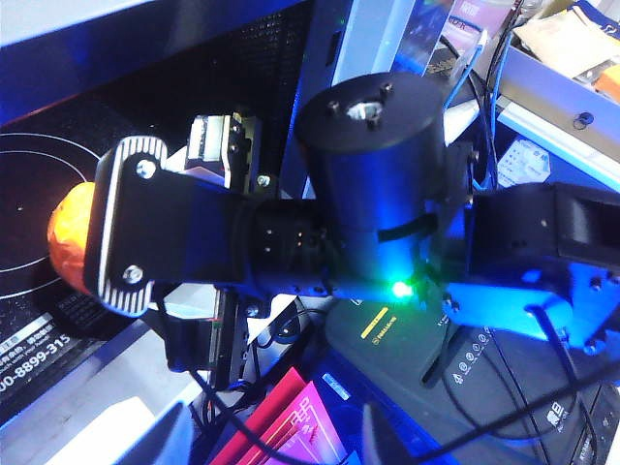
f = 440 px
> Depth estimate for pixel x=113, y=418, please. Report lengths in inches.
12.8 inches
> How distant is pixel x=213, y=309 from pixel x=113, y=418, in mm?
140 millimeters
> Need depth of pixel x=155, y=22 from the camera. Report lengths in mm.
160 millimeters
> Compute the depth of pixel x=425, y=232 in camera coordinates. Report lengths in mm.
195 millimeters
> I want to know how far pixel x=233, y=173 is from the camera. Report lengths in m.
0.258 meters
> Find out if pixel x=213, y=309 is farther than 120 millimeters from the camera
Yep
